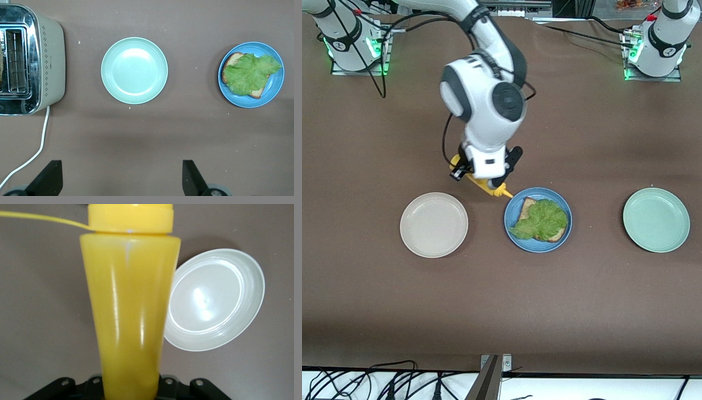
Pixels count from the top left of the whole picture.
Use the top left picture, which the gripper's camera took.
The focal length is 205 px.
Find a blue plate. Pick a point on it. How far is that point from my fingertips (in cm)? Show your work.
Where the fingertips would meet: at (123, 164), depth ≈ 16.4 cm
Blue plate: at (276, 85), depth ≈ 60.8 cm
Ahead = object depth - fingertip depth = 60.8 - 16.4 = 44.4 cm
Right of the fingertips ≈ 43.4 cm
Down from the fingertips ≈ -6.6 cm
Distance = sqrt(ahead^2 + right^2 + down^2) = sqrt(44.4^2 + 43.4^2 + (-6.6)^2) = 62.4 cm
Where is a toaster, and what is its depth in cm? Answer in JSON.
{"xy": [45, 59], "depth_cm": 47.8}
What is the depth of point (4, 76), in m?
0.458
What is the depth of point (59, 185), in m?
0.145
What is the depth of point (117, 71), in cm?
62.2
